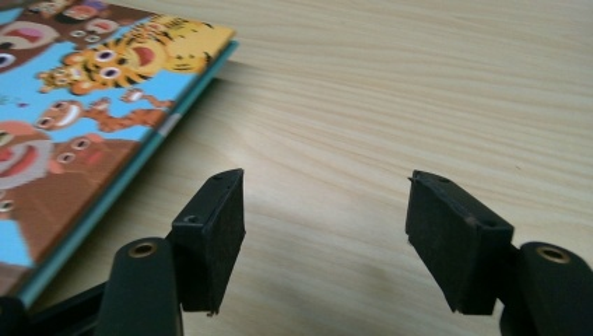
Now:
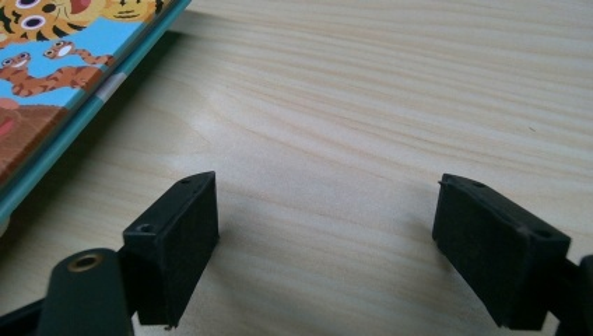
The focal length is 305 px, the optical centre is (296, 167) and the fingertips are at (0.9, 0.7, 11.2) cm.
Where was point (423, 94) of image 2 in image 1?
[424, 135]
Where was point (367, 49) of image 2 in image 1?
[376, 96]
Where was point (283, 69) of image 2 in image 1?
[305, 111]
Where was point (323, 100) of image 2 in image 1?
[340, 138]
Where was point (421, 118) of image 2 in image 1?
[423, 156]
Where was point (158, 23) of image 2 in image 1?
[206, 72]
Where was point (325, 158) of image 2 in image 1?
[341, 188]
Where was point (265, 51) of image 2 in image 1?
[289, 95]
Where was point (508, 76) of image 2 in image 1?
[497, 121]
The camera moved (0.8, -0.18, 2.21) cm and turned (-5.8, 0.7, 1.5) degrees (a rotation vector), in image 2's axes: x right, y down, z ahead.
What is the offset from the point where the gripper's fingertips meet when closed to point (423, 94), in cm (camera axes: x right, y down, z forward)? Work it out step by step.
In image 1: (424, 135)
Lens distortion: small
Corrected for the turn = (424, 135) rotated by (5.8, -0.7, -1.5) degrees = (420, 100)
Disparity in y = 100 - 94 = 6 px, too small to triangulate
Depth by eye ≈ 13.6 cm
Right of the camera = (x - centre x) * depth / focal length = (423 - 296) * 13.6 / 305 = 5.7 cm
Down from the camera = (y - centre y) * depth / focal length = (94 - 167) * 13.6 / 305 = -3.3 cm
From the fingertips = (right, down, depth) - fingertips = (5.7, -3.3, 13.6) - (0.9, 0.7, 11.2) = (4.8, -4.0, 2.4) cm
If I closed now, would that point be between the fingertips? no
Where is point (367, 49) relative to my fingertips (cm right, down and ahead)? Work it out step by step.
In image 1: (376, 96)
Lens distortion: small
Corrected for the turn = (376, 96) rotated by (5.8, -0.7, -1.5) degrees = (372, 61)
Disparity in y = 61 - 49 = 12 px
Pixels from centre = 61 - 167 = -106 px
Depth = (focal length * move down - pixels from centre * move ahead) / disparity = (305 * (-0.18) - (-106) * 2.21) / 12 = (-54.9 - (-234.26)) / 12 = 179.36 / 12 = 14.9 cm
Right of the camera = (x - centre x) * depth / focal length = (367 - 296) * 14.9 / 305 = 3.5 cm
Down from the camera = (y - centre y) * depth / focal length = (49 - 167) * 14.9 / 305 = -5.8 cm
From the fingertips = (right, down, depth) - fingertips = (3.5, -5.8, 14.9) - (0.9, 0.7, 11.2) = (2.6, -6.5, 3.7) cm
If I closed now, would that point be between the fingertips? no
